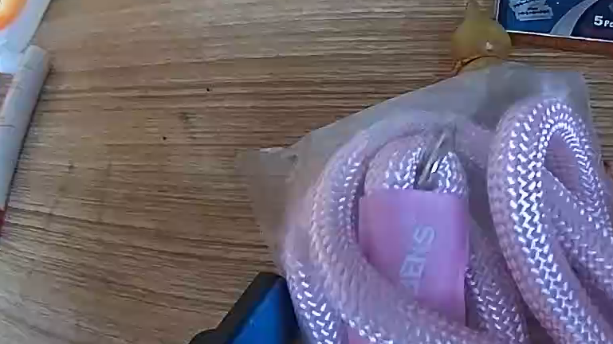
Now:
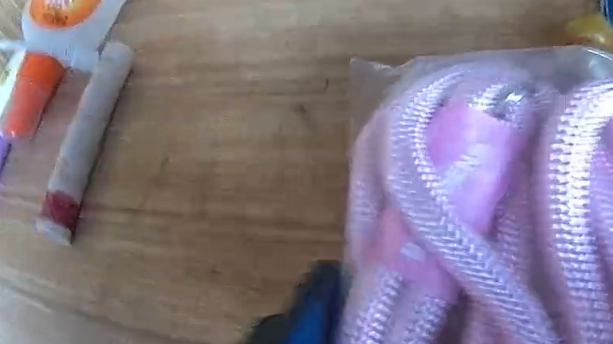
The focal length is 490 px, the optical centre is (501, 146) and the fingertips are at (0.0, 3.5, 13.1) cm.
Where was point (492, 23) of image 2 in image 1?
[381, 18]
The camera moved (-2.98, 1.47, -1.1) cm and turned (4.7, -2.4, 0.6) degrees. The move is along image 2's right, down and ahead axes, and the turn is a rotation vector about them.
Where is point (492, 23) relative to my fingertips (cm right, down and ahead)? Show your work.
Same point in image 1: (381, 18)
Lens distortion: small
Corrected for the turn = (381, 18) rotated by (-4.7, 2.4, -0.6) degrees = (403, 62)
Parallax in x = 403 - 492 = -89 px
Pixels from centre = 403 - 501 = -98 px
Depth = (focal length · move right - pixels from centre · move ahead) / parallax = (490 · (-2.98) - (-98) · (-1.1)) / (-89) = (-1460.2 - 107.8) / (-89) = -1568 / (-89) = 17.6 cm
Right of the camera = (x - centre x) · depth / focal length = (492 - 501) · 17.6 / 490 = -0.3 cm
Down from the camera = (y - centre y) · depth / focal length = (23 - 146) · 17.6 / 490 = -4.4 cm
Offset = (right, down, depth) - fingertips = (-0.3, -4.4, 17.6) - (0.0, 3.5, 13.1) = (-0.3, -7.9, 4.5) cm
Between the fingers? no
